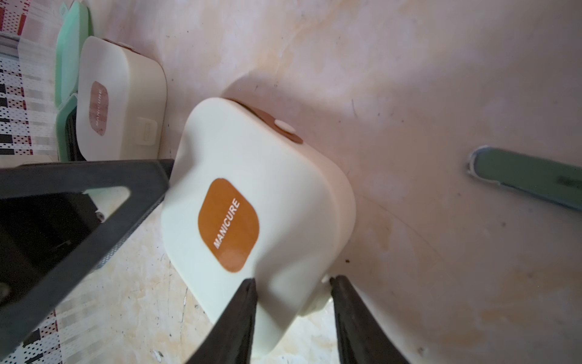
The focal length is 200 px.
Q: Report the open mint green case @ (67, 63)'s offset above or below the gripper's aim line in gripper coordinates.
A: The up/down offset of the open mint green case @ (67, 63) from the tool axis, in gripper coordinates, is 9.6 cm up.
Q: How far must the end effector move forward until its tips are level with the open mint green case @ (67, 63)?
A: 25.4 cm ahead.
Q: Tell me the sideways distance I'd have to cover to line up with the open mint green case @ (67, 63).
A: Roughly 31.3 cm left for the open mint green case @ (67, 63).
